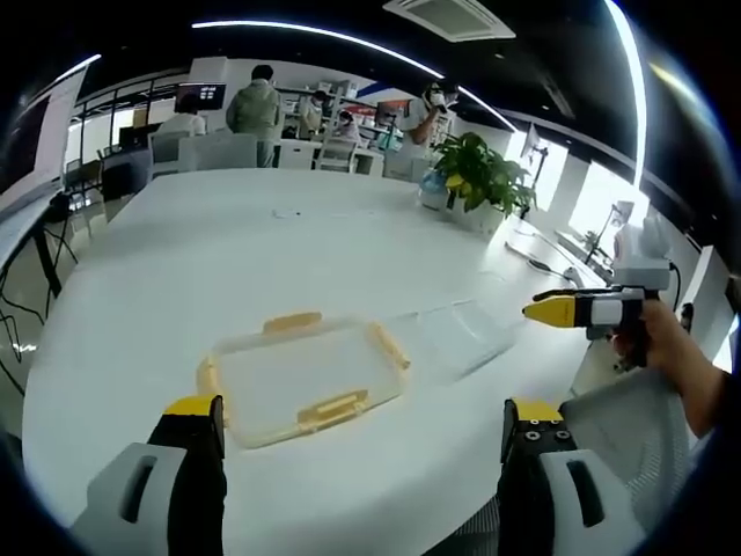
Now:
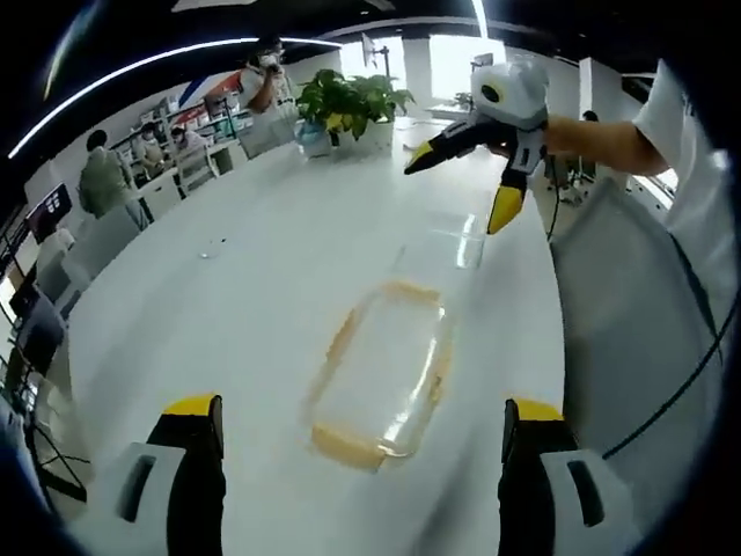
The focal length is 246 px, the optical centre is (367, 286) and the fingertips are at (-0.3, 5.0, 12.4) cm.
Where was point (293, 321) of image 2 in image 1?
[282, 295]
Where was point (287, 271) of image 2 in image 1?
[317, 265]
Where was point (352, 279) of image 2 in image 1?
[353, 303]
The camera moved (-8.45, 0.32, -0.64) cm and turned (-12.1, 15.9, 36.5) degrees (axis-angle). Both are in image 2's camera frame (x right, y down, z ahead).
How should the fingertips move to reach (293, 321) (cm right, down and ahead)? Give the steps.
In image 1: (282, 295)
Lens distortion: small
With the camera's turn undone = (282, 295) rotated by (12.1, -15.9, -36.5) degrees = (211, 322)
Disparity in x = 211 - 293 = -82 px
Pixels from centre = 211 - 367 = -156 px
Depth = (focal length · move right - pixels from centre · move ahead) / disparity = (246 · (-8.45) - (-156) · (-0.64)) / (-82) = (-2078.7 - 99.84) / (-82) = -2178.54 / (-82) = 26.6 cm
Right of the camera ≈ -8.3 cm
Down from the camera ≈ 3.9 cm
Offset = (right, down, depth) - fingertips = (-8.3, 3.9, 26.6) - (-0.3, 5.0, 12.4) = (-8.0, -1.1, 14.2) cm
Between the fingers? no
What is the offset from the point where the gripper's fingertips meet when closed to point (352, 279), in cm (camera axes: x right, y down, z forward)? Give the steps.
In image 1: (353, 303)
Lens distortion: small
With the camera's turn undone = (353, 303) rotated by (12.1, -15.9, -36.5) degrees = (283, 281)
Disparity in x = 283 - 352 = -69 px
Pixels from centre = 283 - 367 = -84 px
Depth = (focal length · move right - pixels from centre · move ahead) / disparity = (246 · (-8.45) - (-84) · (-0.64)) / (-69) = (-2078.7 - 53.76) / (-69) = -2132.46 / (-69) = 30.9 cm
Right of the camera = (x - centre x) · depth / focal length = (352 - 367) · 30.9 / 246 = -1.9 cm
Down from the camera = (y - centre y) · depth / focal length = (279 - 286) · 30.9 / 246 = -0.9 cm
Offset = (right, down, depth) - fingertips = (-1.9, -0.9, 30.9) - (-0.3, 5.0, 12.4) = (-1.6, -5.9, 18.5) cm
Between the fingers? no
